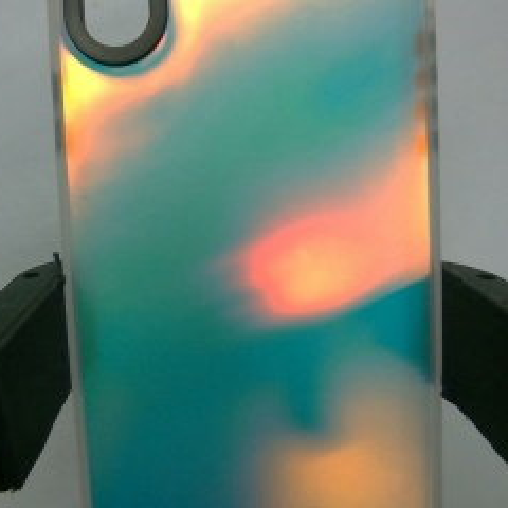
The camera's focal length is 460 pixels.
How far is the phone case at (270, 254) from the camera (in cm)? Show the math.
Real size ≈ 6.3 cm
Edge pixels: (66, 254), (434, 254)
Size in the image = 434 - 66 = 368 px
Depth = focal length × real size / size in the image = 460 × 6.3 / 368 = 7.9 cm
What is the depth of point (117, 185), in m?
0.076
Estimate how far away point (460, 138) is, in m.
0.170
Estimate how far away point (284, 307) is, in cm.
7.7
